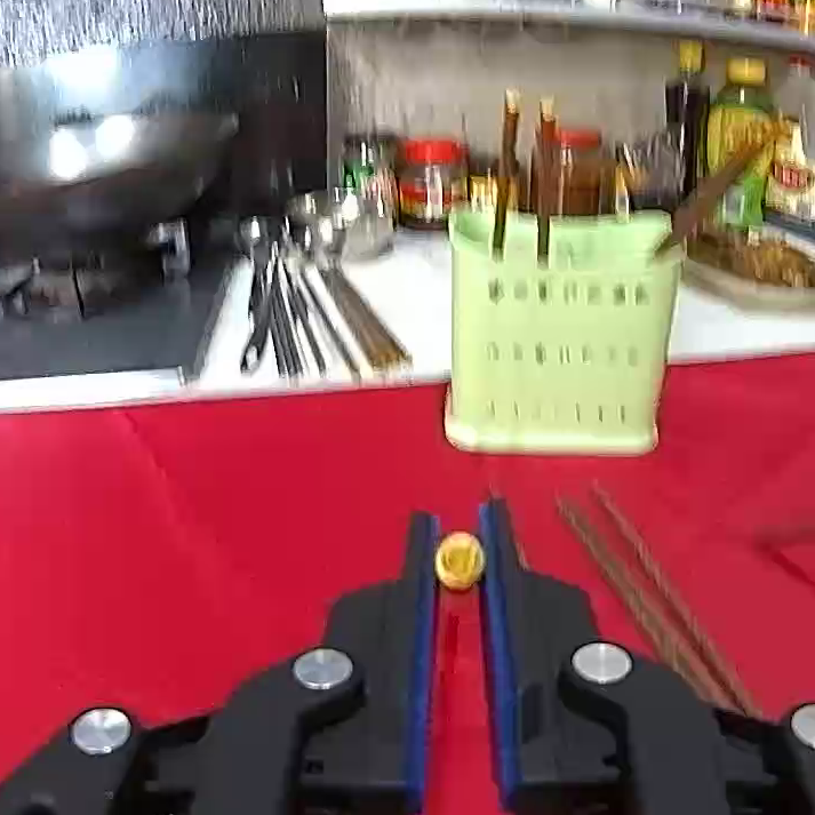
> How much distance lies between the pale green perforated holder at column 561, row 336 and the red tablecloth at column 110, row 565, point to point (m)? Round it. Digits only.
0.29
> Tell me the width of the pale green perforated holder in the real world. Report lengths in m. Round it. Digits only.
0.13
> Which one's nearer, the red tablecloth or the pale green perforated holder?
red tablecloth
